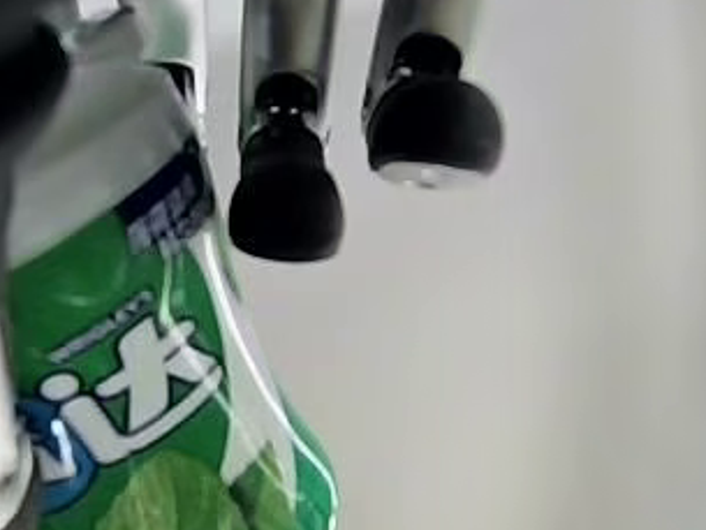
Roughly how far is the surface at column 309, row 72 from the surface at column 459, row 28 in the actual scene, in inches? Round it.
1 inch
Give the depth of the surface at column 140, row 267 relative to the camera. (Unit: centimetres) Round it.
10 centimetres
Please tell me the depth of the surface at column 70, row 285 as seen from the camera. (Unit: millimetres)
94 millimetres
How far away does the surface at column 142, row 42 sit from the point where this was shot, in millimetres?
133 millimetres
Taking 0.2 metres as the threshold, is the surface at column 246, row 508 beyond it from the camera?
nope
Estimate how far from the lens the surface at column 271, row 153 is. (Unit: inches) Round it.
5 inches
